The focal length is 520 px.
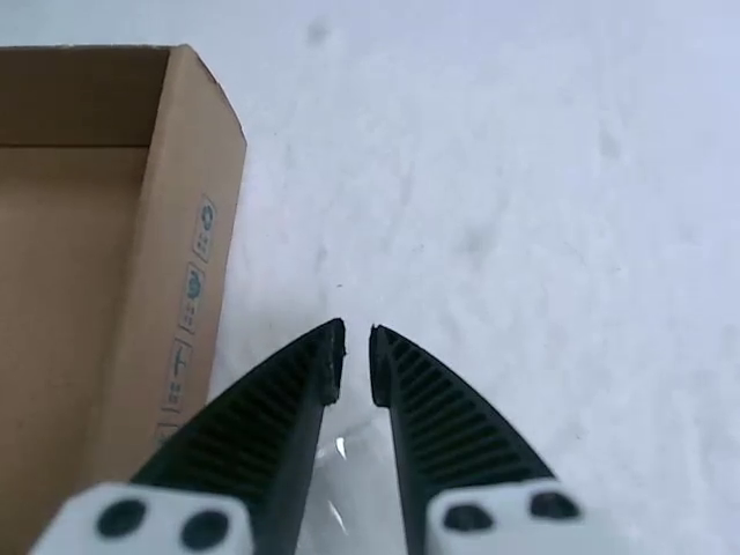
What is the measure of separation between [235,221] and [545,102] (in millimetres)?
129

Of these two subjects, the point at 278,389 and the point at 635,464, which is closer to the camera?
the point at 278,389

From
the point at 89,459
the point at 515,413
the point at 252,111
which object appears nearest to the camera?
the point at 89,459

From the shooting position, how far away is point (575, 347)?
16.9 centimetres

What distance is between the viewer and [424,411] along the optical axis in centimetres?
10.6

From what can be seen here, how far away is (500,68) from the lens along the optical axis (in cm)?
21.3

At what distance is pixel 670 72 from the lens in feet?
0.672

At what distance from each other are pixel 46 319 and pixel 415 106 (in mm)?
160

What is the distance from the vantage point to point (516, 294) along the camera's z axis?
177mm

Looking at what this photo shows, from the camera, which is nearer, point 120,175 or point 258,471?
point 258,471

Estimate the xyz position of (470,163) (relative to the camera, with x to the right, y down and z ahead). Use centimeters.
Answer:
(3.4, -4.3, 19.7)

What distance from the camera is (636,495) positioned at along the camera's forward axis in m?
0.152

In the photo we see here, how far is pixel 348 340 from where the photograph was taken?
0.177 meters

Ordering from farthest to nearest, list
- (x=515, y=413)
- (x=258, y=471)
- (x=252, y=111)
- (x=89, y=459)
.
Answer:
(x=252, y=111), (x=515, y=413), (x=89, y=459), (x=258, y=471)

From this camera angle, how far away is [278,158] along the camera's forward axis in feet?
0.673

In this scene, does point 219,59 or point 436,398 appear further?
point 219,59

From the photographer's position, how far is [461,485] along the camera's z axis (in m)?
0.085

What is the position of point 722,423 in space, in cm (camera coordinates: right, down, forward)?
(10.3, 4.4, 15.7)

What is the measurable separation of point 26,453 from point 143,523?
0.455 feet

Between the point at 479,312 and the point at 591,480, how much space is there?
0.197 ft

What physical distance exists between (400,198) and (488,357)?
0.067 m

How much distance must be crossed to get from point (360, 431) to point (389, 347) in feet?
0.156

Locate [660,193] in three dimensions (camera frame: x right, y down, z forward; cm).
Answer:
(9.9, -3.0, 18.6)
